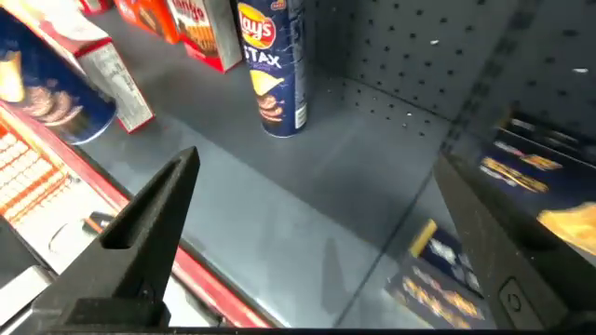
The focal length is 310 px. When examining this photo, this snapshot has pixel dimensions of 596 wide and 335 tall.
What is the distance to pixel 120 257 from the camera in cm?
7.2

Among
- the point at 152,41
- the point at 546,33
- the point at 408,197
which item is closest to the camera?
the point at 546,33

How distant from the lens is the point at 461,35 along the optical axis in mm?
297

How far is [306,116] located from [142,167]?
0.238 m

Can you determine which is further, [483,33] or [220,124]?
[220,124]

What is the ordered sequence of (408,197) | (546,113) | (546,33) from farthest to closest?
(408,197)
(546,113)
(546,33)

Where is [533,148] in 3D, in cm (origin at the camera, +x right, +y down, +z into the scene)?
(23.1, -1.8, 29.9)

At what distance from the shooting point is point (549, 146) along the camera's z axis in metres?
0.293

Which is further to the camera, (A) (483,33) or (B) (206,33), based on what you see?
(B) (206,33)

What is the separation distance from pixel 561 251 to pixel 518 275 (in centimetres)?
1.2

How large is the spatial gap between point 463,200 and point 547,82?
10.68 inches

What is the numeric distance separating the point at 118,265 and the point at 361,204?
1.082 ft

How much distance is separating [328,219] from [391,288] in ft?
0.338

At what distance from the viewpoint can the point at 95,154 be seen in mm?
437

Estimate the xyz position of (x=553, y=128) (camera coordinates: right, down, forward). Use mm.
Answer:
(257, -38, 306)

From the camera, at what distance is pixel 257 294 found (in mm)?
321

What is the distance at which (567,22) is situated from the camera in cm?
24.6

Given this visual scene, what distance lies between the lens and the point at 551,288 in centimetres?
6.5

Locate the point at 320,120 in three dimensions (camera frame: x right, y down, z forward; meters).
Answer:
(0.034, -0.068, 0.452)

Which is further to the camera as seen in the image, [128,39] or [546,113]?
[128,39]

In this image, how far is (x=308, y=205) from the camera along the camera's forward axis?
37.7 cm

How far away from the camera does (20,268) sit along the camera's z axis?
1.492 feet

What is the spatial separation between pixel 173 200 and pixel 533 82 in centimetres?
34.0
